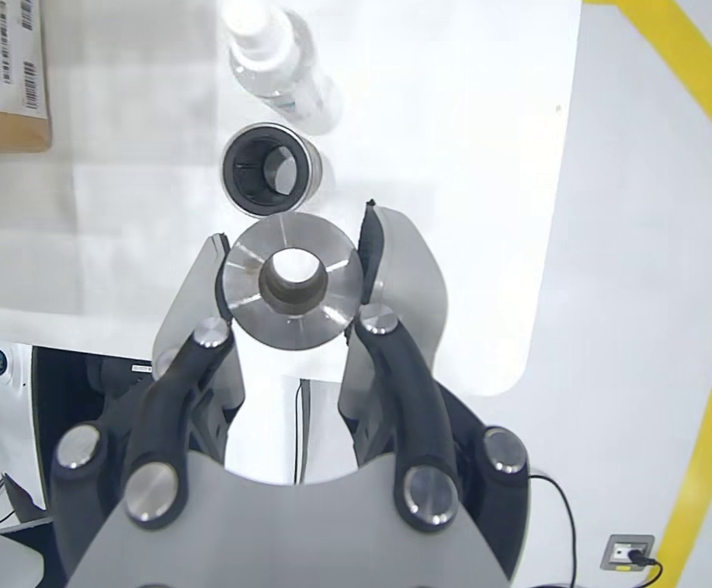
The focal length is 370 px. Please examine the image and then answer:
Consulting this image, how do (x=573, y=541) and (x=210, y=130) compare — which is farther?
(x=573, y=541)

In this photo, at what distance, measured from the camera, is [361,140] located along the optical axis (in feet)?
0.802

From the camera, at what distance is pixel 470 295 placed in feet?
0.918

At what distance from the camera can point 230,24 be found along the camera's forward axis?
10.7cm

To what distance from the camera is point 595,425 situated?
3.180 feet

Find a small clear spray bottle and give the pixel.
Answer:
(282, 65)

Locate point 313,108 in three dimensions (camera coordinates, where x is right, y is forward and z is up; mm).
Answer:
(-26, 205, 110)

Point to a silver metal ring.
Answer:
(292, 281)

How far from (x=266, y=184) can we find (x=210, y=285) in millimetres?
171

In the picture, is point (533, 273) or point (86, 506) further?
point (533, 273)

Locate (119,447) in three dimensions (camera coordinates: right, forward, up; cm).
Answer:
(-4.9, 7.5, -3.2)

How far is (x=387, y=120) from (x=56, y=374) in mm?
724

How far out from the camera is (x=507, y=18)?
0.219 meters

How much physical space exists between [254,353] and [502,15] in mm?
297

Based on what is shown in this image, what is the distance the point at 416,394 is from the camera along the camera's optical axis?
81 millimetres

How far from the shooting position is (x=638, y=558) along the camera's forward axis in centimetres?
108.1

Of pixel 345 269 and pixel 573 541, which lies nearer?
pixel 345 269

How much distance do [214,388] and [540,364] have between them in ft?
3.170

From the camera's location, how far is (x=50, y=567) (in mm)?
398

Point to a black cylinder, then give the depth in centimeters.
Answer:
(272, 167), 25.3 centimeters
